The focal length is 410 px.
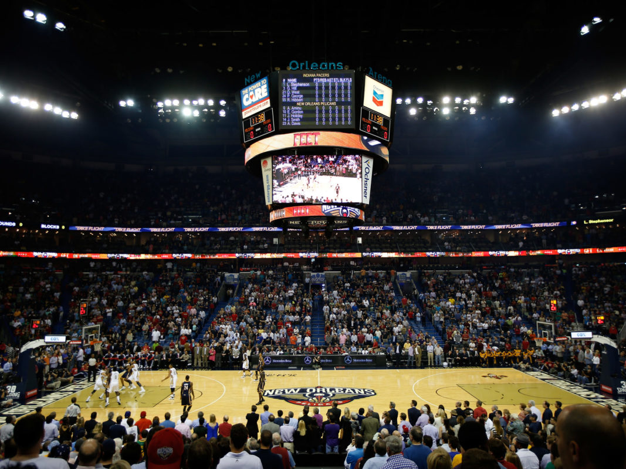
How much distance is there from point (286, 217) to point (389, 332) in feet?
49.7

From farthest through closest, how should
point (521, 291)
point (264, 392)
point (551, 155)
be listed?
point (551, 155) → point (521, 291) → point (264, 392)

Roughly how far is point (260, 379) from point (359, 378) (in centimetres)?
642

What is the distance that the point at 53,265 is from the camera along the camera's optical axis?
38.0 metres

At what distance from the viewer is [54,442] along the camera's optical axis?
9681 millimetres

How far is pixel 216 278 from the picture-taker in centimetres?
3554

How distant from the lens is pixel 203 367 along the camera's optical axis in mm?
24840

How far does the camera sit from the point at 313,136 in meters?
13.9

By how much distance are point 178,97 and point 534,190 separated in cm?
3431

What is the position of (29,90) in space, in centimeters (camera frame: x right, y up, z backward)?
(-1774, 900, -2564)

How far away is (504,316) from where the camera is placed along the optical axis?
2983 centimetres

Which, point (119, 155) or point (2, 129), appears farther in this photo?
point (119, 155)

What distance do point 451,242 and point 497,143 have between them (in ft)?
44.3

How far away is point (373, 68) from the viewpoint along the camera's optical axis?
20.9m

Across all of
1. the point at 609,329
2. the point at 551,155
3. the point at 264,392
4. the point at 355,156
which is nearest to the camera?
the point at 355,156

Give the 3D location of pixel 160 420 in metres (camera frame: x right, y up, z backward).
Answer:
(-5.58, -6.82, -14.94)

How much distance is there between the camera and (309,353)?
80.6ft

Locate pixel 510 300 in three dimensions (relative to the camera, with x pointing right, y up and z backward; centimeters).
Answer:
(1558, -520, -3173)

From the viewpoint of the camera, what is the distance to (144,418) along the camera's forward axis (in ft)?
35.5

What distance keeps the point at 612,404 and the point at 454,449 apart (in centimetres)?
1240

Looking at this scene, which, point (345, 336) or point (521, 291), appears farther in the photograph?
point (521, 291)

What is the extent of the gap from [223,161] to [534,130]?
107 ft

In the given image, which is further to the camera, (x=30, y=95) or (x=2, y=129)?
(x=2, y=129)
